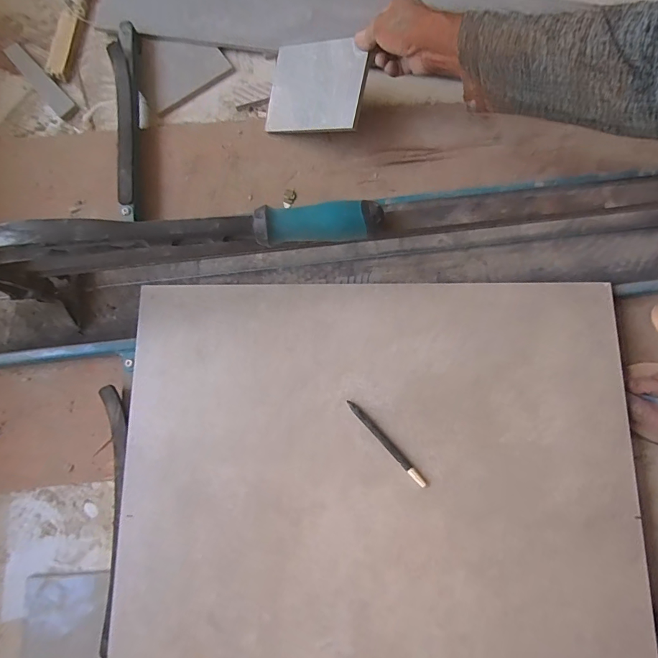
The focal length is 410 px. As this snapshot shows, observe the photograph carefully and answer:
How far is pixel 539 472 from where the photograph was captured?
462mm

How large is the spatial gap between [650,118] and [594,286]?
227 mm

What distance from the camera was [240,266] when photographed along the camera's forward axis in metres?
0.546

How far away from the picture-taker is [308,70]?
1.897 ft

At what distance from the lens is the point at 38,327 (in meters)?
0.537

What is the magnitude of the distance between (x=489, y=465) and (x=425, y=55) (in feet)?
1.564

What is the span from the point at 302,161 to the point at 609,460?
56.0 cm

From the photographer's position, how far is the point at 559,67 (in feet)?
1.177

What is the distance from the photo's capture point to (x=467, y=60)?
425 mm

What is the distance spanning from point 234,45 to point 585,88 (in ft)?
1.757

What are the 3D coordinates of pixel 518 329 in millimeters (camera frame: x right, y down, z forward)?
(238, 1, 503)

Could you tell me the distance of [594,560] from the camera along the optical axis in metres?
0.442

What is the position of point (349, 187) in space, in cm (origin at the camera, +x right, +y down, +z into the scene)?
(3.1, -20.8, 60.2)

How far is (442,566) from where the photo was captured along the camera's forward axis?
445mm

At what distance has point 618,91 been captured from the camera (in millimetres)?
335

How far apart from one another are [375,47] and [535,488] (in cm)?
56.8

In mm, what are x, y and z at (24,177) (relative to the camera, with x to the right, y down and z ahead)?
(-449, -222, 621)

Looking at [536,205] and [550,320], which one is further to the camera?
[550,320]

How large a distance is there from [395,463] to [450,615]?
16.9 cm

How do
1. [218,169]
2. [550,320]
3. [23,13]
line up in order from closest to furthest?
[550,320] → [218,169] → [23,13]

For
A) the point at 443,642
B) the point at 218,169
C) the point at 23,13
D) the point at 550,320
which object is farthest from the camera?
the point at 23,13

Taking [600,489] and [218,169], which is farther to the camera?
[218,169]

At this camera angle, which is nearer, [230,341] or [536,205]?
[536,205]
